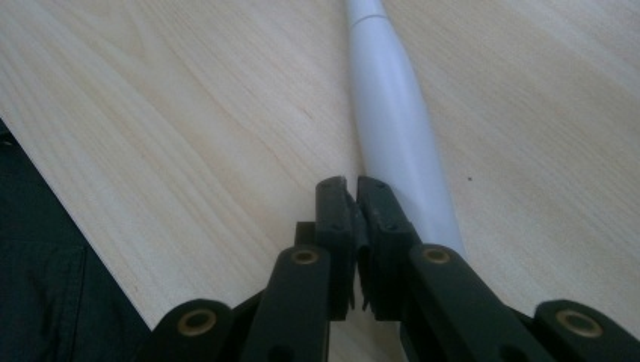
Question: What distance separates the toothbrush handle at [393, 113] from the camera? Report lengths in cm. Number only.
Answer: 11.8

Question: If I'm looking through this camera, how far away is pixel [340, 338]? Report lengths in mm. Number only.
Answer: 98

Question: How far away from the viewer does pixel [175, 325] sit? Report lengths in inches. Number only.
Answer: 2.2

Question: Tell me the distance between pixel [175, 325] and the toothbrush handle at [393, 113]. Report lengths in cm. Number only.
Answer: 9.5

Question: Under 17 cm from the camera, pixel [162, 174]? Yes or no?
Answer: yes

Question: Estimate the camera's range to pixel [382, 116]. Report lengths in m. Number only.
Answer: 0.120

